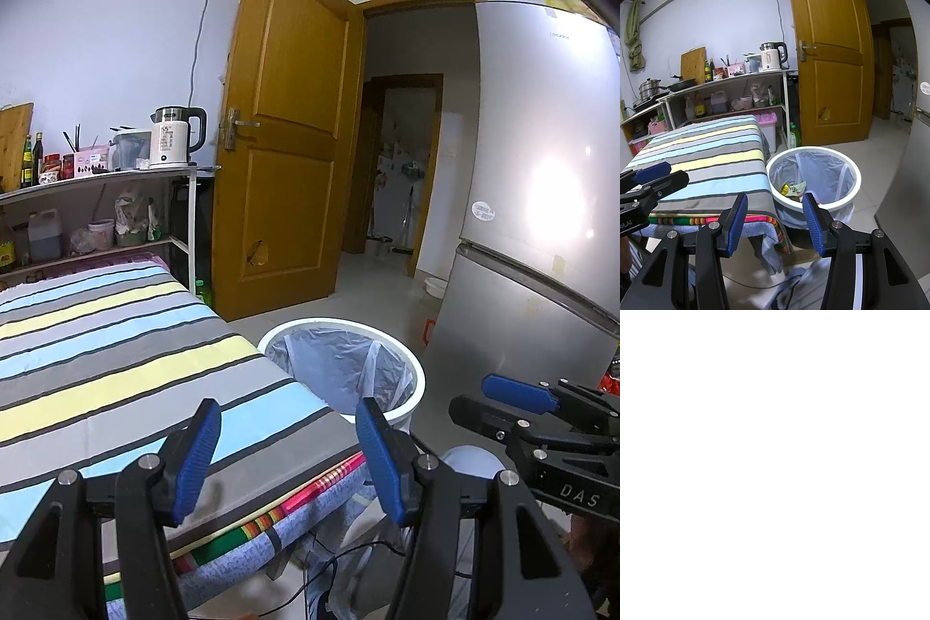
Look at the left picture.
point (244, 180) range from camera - 45.3 inches
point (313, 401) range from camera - 10.4 inches
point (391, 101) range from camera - 101.8 inches
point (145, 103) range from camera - 38.4 inches
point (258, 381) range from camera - 11.0 inches
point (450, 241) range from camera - 89.8 inches
